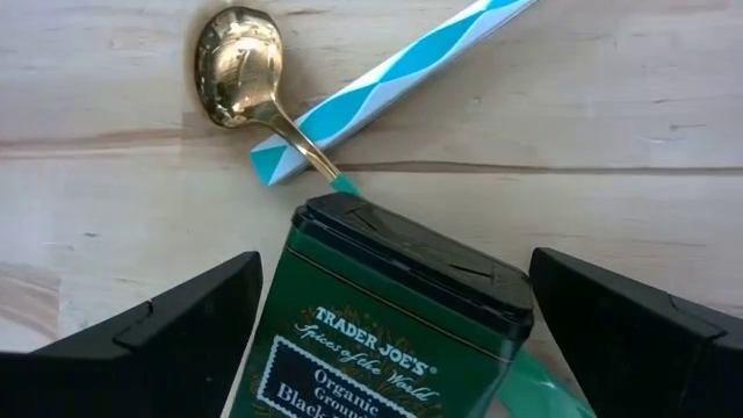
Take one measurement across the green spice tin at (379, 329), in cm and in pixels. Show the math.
True span ~ 5.5 cm
Opposite edges: (269, 294), (508, 370)
Span in the image = sqrt((508 - 269)**2 + (370 - 294)**2) = 251 px
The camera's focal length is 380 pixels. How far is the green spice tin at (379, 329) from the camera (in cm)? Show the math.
Distance from the camera = focal length * true span / span in the image = 380 * 5.5 / 251 = 8.3 cm
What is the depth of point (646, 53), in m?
0.103
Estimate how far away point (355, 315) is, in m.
0.083
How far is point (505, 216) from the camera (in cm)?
11.3
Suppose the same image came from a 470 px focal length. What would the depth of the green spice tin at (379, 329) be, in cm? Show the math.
Distance from the camera = focal length * true span / span in the image = 470 * 5.5 / 251 = 10.3 cm
